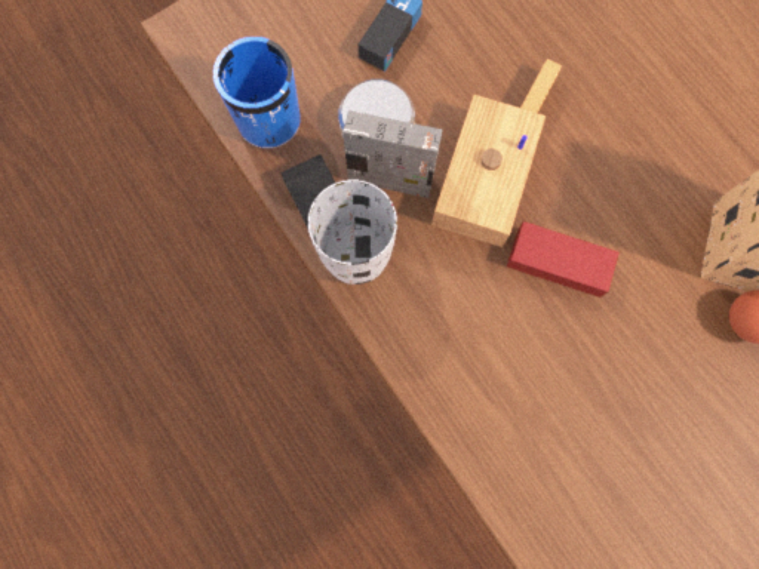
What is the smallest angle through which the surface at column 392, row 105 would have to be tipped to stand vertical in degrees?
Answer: 90°.
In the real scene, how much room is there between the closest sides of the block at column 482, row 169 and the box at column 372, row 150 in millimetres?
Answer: 12 mm.
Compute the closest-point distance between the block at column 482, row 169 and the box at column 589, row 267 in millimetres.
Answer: 11 mm.
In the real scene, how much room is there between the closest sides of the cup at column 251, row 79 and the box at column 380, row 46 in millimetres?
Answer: 92 mm.
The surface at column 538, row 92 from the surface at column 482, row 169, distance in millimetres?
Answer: 122 mm.
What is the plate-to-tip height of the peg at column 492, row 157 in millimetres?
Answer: 9 mm.
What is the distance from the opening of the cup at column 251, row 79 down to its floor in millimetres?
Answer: 99 mm.
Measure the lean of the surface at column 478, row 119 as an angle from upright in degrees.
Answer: 90°.
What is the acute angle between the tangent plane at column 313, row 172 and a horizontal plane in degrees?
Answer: 0°.
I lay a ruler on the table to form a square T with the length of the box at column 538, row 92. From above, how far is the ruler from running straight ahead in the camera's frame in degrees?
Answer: 62°.
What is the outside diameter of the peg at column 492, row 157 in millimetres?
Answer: 21 mm.
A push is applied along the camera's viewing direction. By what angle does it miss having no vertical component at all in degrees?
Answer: 77°.
